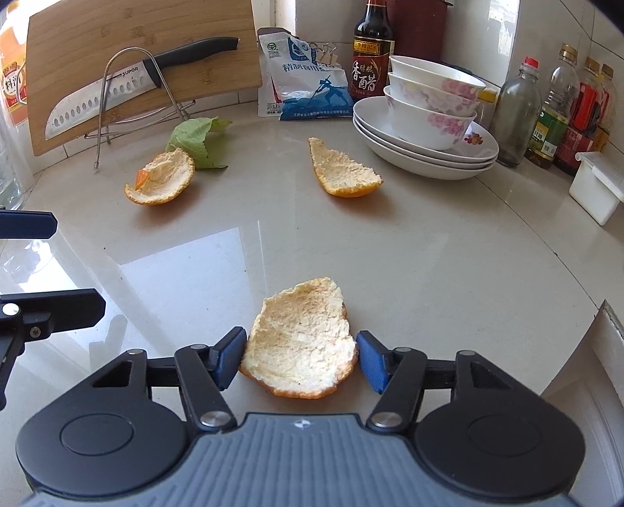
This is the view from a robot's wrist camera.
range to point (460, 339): 168 millimeters
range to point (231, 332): 129 millimeters
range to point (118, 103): 283 millimeters
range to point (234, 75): 331 millimeters
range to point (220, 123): 321 millimeters
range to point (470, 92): 210 millimeters
